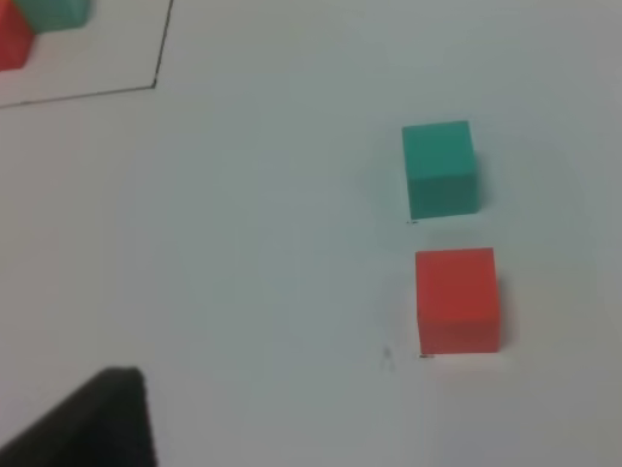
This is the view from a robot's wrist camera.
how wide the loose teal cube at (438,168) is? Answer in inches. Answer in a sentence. The span of the loose teal cube at (438,168) from edge to edge is 1.5in.
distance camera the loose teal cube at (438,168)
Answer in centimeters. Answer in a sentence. The camera is separated from the loose teal cube at (438,168) by 39.4cm.
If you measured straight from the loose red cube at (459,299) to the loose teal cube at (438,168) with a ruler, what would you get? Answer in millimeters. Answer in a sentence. The distance separating the loose red cube at (459,299) and the loose teal cube at (438,168) is roughly 83mm.
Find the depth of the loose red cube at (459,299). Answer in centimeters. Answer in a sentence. The distance between the lens and the loose red cube at (459,299) is 34.2cm.
